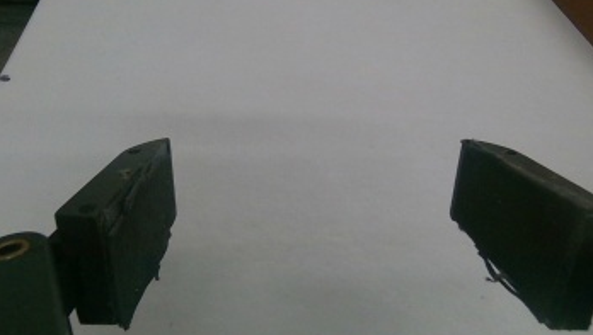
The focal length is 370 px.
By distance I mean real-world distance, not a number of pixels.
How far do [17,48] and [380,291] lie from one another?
0.642ft

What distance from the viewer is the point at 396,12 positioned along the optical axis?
0.790 ft

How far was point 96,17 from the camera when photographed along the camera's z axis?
7.37 inches

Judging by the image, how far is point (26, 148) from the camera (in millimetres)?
139

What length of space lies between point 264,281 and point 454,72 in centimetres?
16.1

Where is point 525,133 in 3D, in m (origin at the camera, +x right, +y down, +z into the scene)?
(0.116, -0.017, 0.193)

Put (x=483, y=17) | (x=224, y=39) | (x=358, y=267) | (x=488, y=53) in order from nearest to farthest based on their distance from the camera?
(x=358, y=267)
(x=224, y=39)
(x=488, y=53)
(x=483, y=17)

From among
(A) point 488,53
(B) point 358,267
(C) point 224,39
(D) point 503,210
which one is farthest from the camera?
(A) point 488,53

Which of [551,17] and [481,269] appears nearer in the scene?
[481,269]

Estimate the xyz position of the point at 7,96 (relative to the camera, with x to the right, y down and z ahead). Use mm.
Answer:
(-126, -31, 152)

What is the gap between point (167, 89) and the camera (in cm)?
16.8

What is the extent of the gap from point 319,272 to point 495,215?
6.6cm

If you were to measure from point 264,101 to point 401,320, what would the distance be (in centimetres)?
10.7

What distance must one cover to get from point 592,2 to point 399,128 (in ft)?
0.632

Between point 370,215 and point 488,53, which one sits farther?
point 488,53

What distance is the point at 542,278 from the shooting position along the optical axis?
75 millimetres

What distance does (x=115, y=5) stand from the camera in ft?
0.639

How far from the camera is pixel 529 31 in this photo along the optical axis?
25.7 centimetres

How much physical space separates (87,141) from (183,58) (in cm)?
6.2

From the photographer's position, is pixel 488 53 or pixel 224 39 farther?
pixel 488 53

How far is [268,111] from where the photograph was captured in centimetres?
17.0

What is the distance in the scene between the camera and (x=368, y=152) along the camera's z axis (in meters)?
0.167

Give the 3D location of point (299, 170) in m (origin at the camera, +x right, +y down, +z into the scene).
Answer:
(0.001, 0.001, 0.155)
